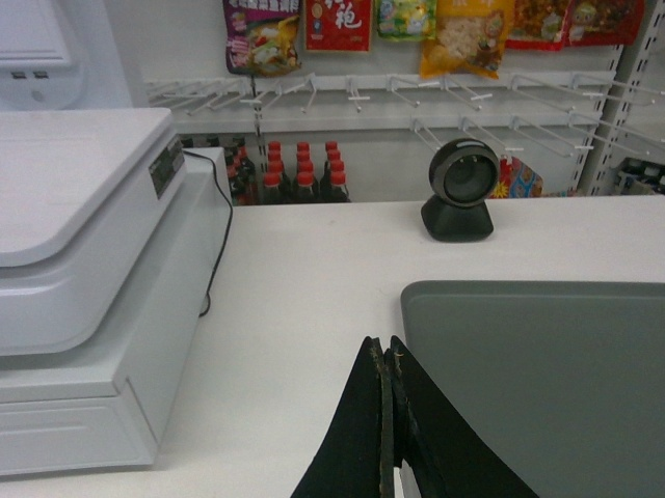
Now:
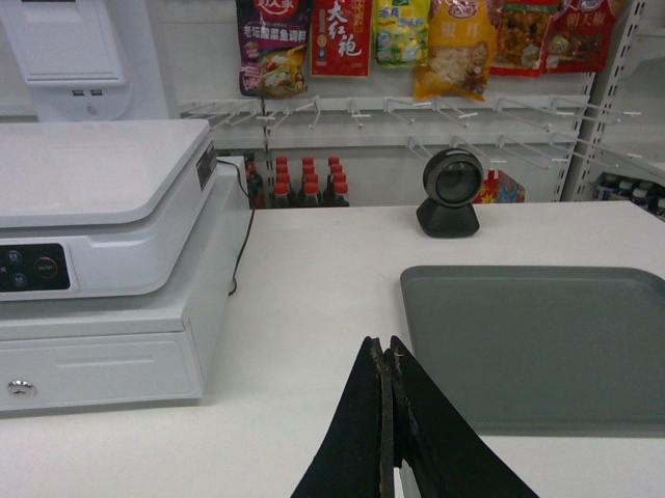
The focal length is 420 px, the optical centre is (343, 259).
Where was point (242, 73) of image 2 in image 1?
[229, 48]
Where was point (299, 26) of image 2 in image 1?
out of view
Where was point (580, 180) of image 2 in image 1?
[600, 165]
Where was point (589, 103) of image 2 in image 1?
[615, 80]
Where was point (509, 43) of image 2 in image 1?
[528, 11]
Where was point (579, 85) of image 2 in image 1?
[604, 60]
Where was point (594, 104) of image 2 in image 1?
[621, 81]
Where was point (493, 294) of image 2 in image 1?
[509, 315]
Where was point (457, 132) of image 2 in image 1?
[467, 113]
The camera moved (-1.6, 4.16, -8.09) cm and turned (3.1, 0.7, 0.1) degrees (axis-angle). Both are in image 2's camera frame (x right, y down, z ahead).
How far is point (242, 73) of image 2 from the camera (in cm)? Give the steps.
In image 1: (229, 48)
Lens distortion: small
With the camera's turn undone = (229, 48) rotated by (-3.1, -0.7, -0.1) degrees = (226, 75)
Shift in x = 226 - 242 = -16 px
Pixels from centre = 226 - 343 = -117 px
Depth = (focal length * move right - pixels from centre * move ahead) / shift = (420 * (-1.6) - (-117) * (-8.09)) / (-16) = (-672 - 946.53) / (-16) = -1618.53 / (-16) = 101.2 cm
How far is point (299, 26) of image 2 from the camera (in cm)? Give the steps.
In image 1: out of view, so can't triangulate
Estimated depth ≈ 94.9 cm
